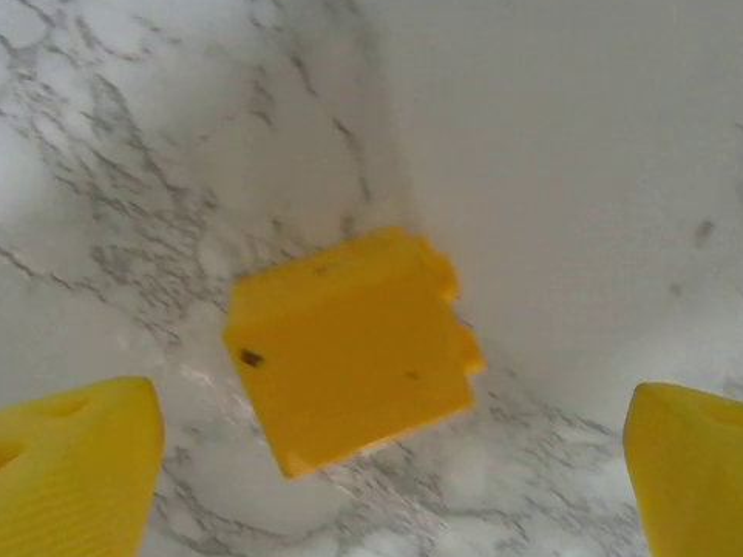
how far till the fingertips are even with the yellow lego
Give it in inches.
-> 0.5 inches
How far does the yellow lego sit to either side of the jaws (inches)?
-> left by 0.3 inches
